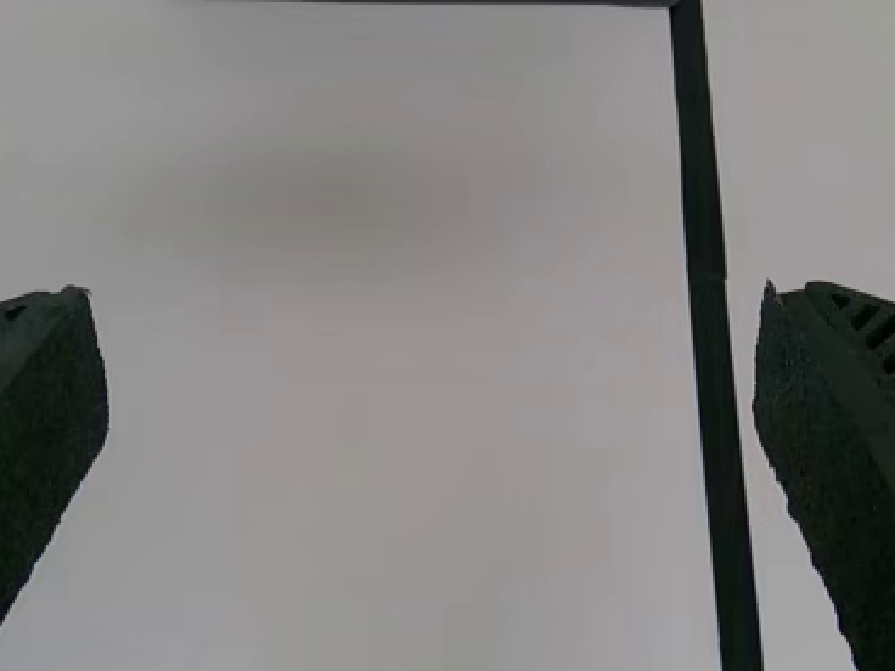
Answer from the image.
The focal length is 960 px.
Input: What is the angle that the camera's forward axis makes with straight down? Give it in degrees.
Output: 19 degrees
